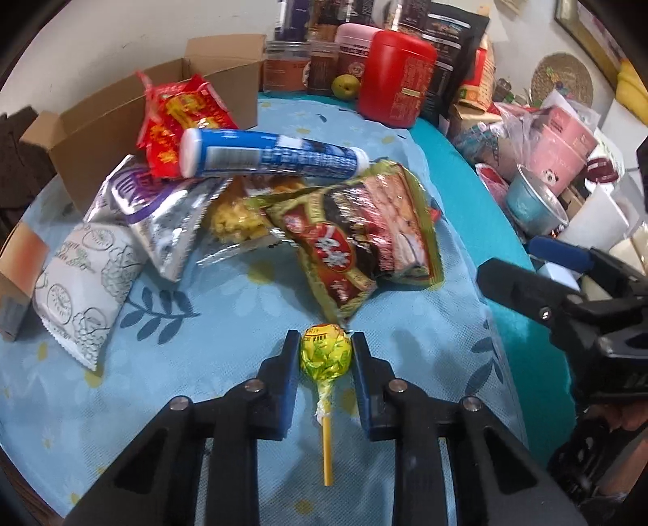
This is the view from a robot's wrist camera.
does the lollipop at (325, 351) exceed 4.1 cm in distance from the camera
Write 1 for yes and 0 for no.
1

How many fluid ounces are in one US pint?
16 fluid ounces

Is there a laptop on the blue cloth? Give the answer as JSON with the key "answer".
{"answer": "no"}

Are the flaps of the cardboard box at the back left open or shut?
The flaps of the cardboard box are open.

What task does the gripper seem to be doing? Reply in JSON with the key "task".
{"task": "picking up a lollipop"}

